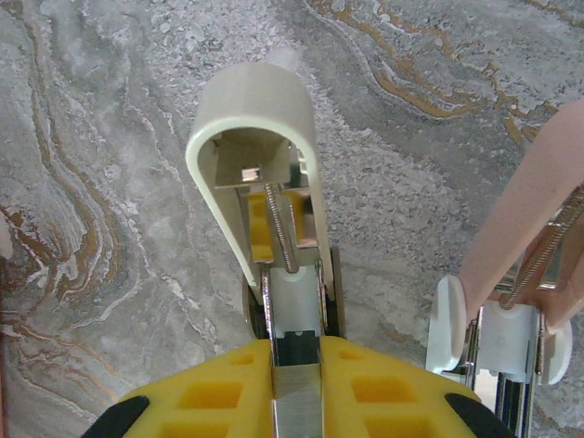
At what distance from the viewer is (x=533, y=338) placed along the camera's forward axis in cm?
9.1

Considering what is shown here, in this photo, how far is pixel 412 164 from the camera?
120 mm

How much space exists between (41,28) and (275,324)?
14.7 centimetres

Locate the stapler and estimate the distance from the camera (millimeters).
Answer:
[250,98], 59 millimeters

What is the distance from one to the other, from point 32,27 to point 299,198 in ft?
0.476

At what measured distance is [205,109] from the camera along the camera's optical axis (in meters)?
0.061

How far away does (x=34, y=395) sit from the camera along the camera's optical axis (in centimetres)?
12.8

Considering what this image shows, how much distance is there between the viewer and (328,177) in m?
0.123

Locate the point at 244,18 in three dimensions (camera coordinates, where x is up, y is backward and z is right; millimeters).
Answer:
(74, -132, -17)

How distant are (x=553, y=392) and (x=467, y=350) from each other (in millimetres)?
42

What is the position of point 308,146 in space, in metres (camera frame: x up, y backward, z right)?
(0.012, -0.062, 0.003)

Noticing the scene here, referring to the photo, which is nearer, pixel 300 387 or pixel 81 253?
pixel 300 387

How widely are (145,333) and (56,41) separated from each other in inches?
4.65

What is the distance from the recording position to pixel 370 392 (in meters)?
0.072

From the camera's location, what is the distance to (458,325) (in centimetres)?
8.9

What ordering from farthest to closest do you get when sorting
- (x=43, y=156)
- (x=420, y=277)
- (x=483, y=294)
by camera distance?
(x=43, y=156) > (x=420, y=277) > (x=483, y=294)

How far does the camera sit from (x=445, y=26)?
123 mm

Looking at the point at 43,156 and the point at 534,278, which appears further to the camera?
the point at 43,156
